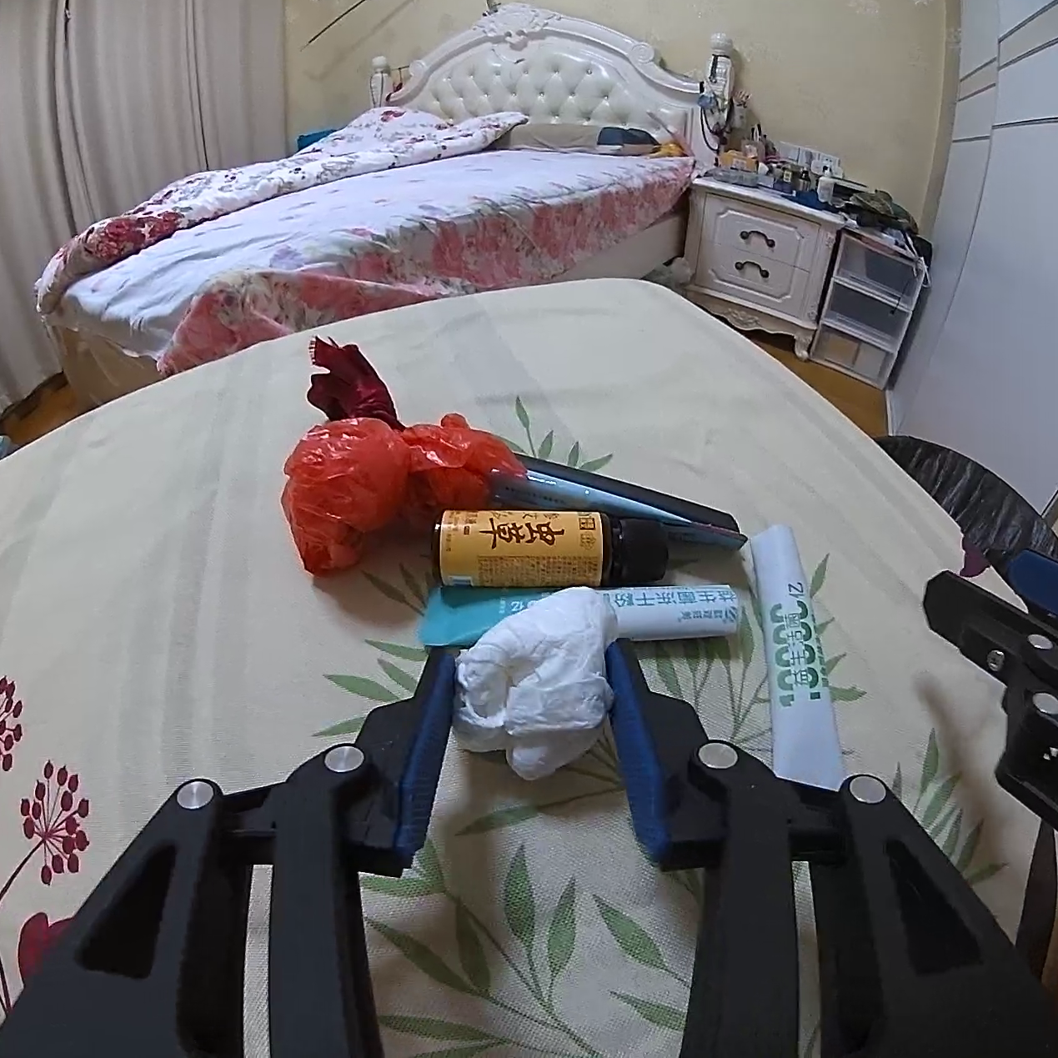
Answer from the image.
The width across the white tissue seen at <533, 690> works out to three centimetres.
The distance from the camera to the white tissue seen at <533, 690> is ten centimetres.
